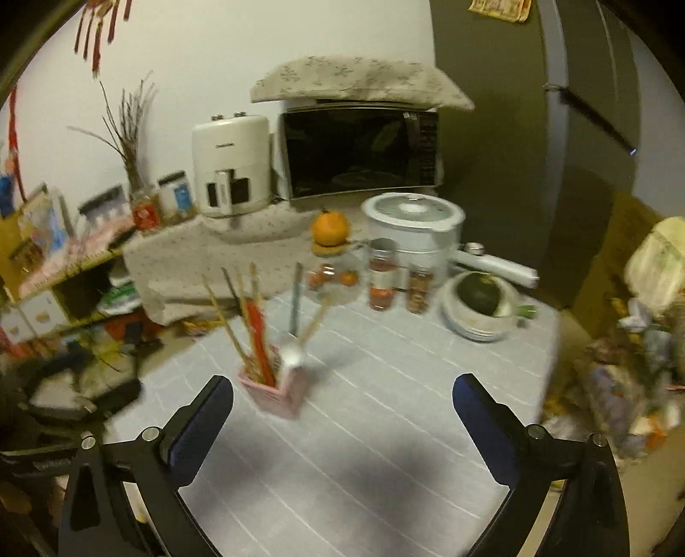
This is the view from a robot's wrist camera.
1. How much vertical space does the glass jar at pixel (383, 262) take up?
around 0.143 metres
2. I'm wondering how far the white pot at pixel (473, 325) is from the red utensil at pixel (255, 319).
around 0.373 metres
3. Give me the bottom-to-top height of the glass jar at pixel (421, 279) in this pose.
around 0.101 metres
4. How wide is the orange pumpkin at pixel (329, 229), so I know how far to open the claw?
around 0.075 metres
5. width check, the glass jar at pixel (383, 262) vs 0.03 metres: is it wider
yes
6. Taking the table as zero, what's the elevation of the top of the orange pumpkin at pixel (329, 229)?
around 0.185 metres
